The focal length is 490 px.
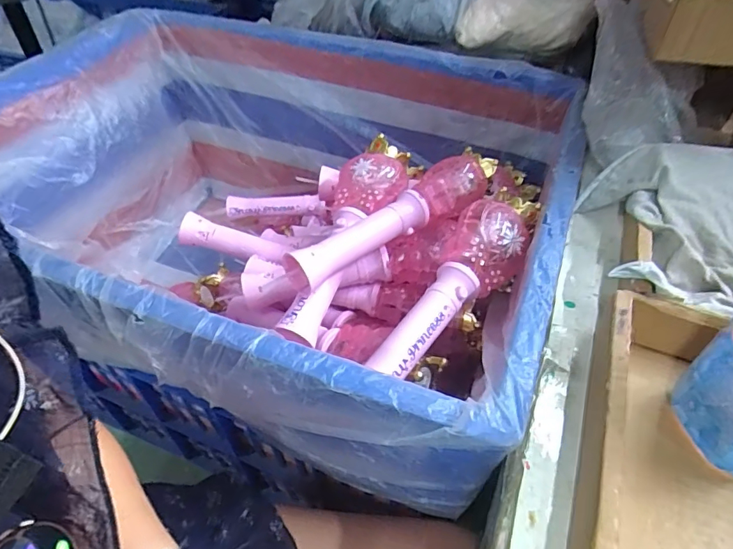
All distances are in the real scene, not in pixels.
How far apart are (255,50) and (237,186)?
33.2cm

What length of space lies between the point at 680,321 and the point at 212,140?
3.140 ft

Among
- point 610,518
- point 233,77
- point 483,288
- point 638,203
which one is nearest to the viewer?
point 610,518

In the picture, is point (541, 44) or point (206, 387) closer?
point (206, 387)

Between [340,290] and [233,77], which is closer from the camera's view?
[340,290]

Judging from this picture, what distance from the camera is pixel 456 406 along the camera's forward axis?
1.125 feet

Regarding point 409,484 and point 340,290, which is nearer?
point 409,484

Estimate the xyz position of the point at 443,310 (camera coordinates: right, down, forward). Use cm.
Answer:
(7.6, 3.6, 48.2)

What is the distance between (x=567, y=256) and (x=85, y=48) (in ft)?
2.61

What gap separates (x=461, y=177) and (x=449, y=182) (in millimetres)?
17

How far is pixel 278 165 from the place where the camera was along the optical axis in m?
1.04

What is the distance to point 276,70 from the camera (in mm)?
887

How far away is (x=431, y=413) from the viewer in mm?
342

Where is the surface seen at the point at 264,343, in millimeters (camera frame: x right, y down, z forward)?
(-81, 55, 389)

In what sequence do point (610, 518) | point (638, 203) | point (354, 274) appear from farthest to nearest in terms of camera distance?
1. point (354, 274)
2. point (638, 203)
3. point (610, 518)

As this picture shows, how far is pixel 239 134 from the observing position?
40.45 inches

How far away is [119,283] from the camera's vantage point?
16.89 inches

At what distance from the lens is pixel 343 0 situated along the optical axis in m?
0.83

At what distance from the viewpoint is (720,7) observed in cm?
42.5

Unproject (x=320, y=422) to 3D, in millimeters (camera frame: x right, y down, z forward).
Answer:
(-35, 115, 378)

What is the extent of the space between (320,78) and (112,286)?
586 millimetres

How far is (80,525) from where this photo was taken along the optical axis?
0.25m

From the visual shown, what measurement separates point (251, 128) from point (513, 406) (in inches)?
33.17
